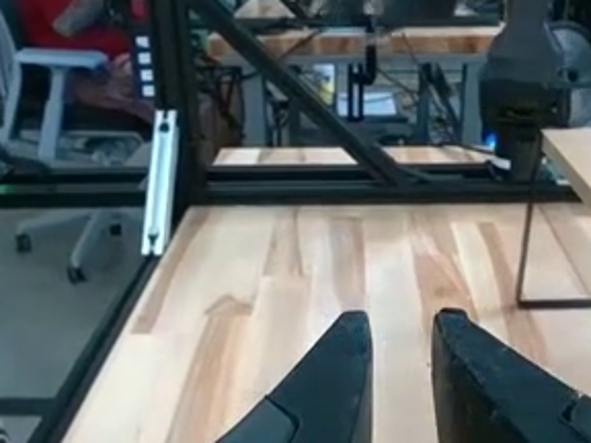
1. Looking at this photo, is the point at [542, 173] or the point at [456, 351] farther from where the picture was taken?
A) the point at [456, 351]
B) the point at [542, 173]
B
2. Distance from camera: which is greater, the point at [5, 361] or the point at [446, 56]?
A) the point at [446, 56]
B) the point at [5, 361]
B
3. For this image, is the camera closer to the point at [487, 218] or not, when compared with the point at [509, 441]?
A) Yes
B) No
B
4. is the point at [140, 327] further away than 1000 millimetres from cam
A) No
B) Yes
A
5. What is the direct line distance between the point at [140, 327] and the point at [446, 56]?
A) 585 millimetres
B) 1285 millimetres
B
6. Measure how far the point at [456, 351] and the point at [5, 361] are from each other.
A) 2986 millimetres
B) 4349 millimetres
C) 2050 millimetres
C
